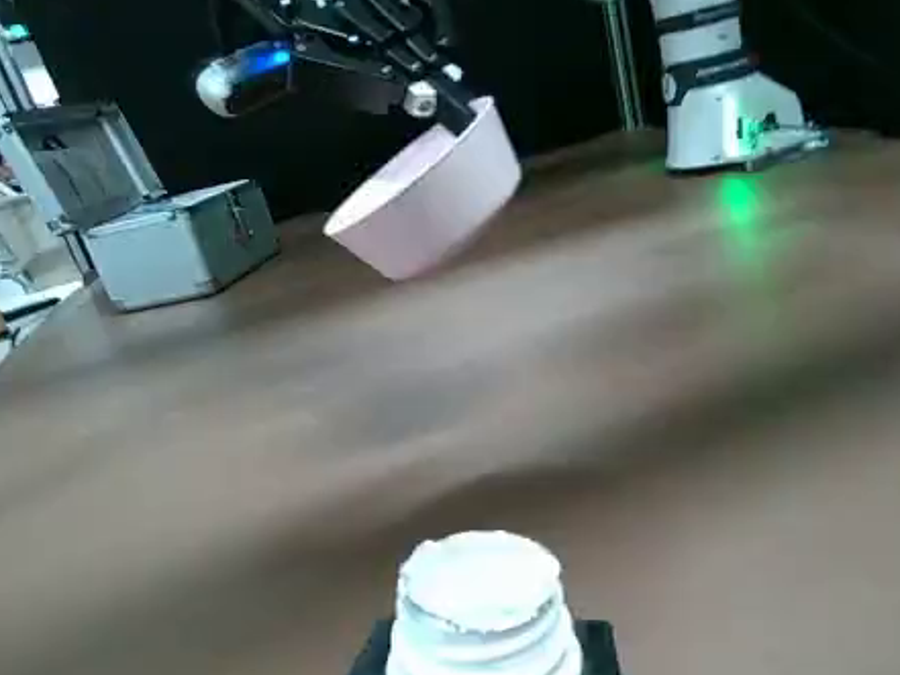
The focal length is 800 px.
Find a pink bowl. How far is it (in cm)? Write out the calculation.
Pixel: (427, 202)
Edge pixels: (361, 257), (507, 136)
Size in pixels = √((507 − 361)² + (257 − 136)²) = 190 px
Actual size ≈ 11.3 cm
Distance from the camera = focal length × actual size ÷ size in pixels = 800 × 11.3 ÷ 190 = 47.6 cm
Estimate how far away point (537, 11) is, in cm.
160.7
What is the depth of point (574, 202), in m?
1.110
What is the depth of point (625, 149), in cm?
148.3
